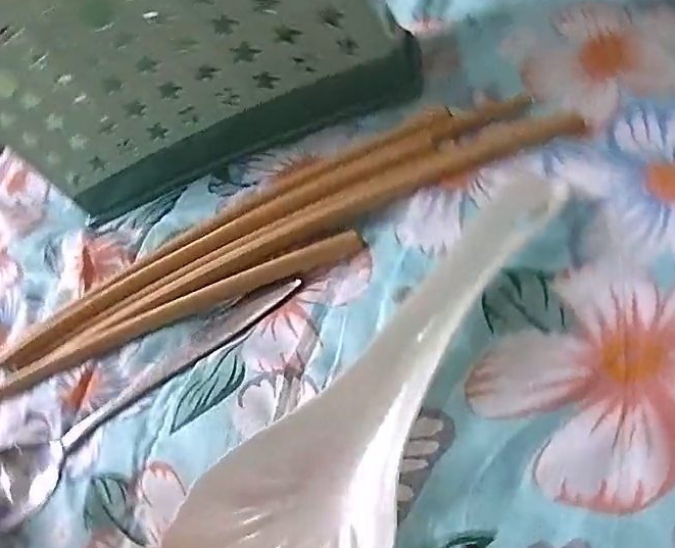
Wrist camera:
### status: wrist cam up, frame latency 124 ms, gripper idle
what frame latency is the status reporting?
Frame latency is 124 ms.

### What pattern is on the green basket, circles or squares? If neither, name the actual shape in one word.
Stars

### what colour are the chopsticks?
The chopsticks are light brown.

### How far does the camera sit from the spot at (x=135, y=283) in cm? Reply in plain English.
Looks like 26.0cm.

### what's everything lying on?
a flower-print cloth

